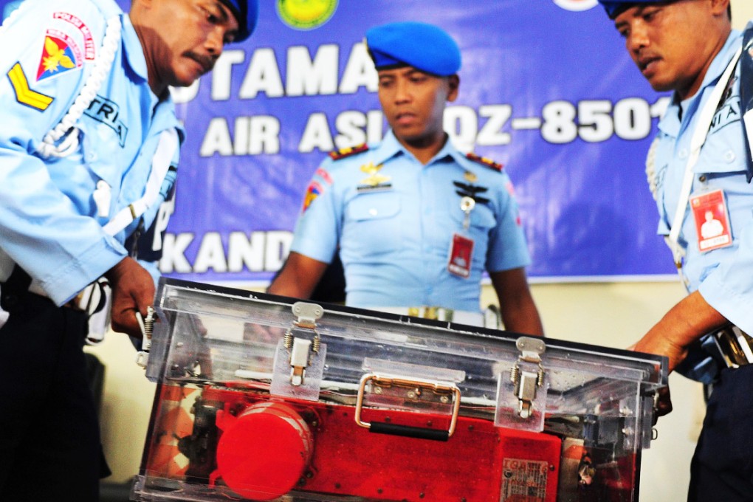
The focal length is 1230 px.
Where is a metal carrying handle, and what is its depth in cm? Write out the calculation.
Location: (408, 427)
Opposite edges: (355, 400), (457, 415)
Span in the image = √((457 − 355)² + (415 − 400)²) = 103 px
Real span ≈ 11.8 cm
Depth = focal length × real span ÷ span in the image = 1230 × 11.8 ÷ 103 = 140.9 cm
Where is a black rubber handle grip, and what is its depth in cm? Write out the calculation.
Location: (409, 431)
Opposite edges: (370, 427), (449, 436)
Span in the image = √((449 − 370)² + (436 − 427)²) = 80 px
Real span ≈ 9.2 cm
Depth = focal length × real span ÷ span in the image = 1230 × 9.2 ÷ 80 = 141.4 cm
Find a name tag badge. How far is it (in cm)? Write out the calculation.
Location: (711, 221)
Opposite edges: (707, 192), (715, 248)
Span in the image = √((715 − 707)² + (248 − 192)²) = 57 px
Real span ≈ 8.2 cm
Depth = focal length × real span ÷ span in the image = 1230 × 8.2 ÷ 57 = 176.9 cm
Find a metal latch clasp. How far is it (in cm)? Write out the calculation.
Location: (302, 342)
Opposite edges: (295, 385), (308, 303)
Span in the image = √((308 − 295)² + (385 − 303)²) = 83 px
Real span ≈ 9.8 cm
Depth = focal length × real span ÷ span in the image = 1230 × 9.8 ÷ 83 = 145.2 cm
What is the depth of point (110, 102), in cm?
187.8
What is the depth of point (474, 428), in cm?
145.5
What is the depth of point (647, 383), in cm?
148.3
